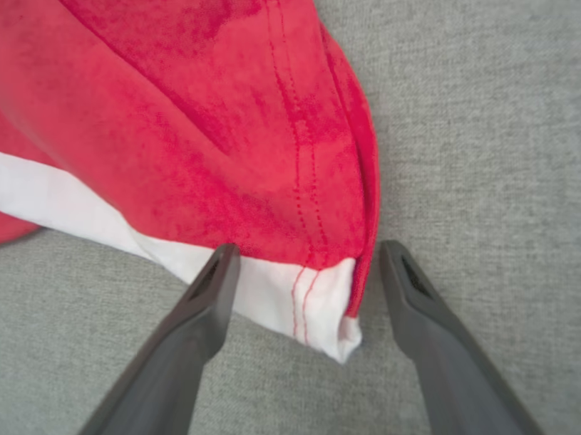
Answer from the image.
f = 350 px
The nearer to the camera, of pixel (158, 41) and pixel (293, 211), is pixel (293, 211).
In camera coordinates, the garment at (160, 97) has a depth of 5 in.
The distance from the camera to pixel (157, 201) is 5 in.
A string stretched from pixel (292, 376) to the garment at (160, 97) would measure 4 in.
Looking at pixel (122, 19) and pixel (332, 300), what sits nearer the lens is pixel (332, 300).
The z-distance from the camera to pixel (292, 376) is 4 in.
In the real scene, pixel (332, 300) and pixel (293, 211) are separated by 1 in, point to point.
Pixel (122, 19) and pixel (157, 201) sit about 3 in from each other.
